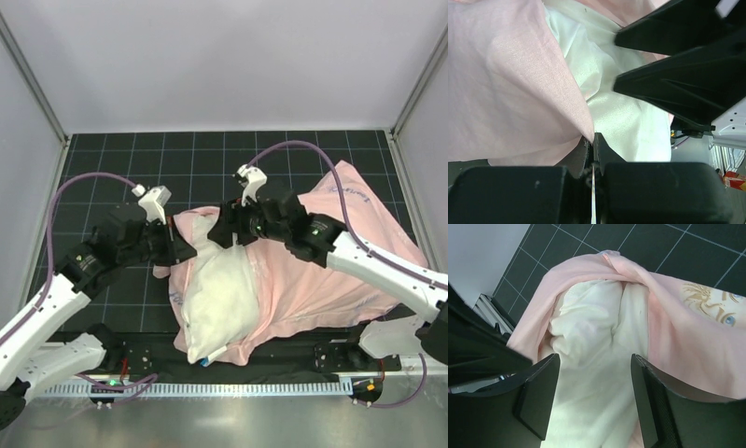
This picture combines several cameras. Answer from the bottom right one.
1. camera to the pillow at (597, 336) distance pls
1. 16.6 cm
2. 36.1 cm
1
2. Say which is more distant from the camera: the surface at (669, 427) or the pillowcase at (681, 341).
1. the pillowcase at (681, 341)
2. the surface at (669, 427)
1
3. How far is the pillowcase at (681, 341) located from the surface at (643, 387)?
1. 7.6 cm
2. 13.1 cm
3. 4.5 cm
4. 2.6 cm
1
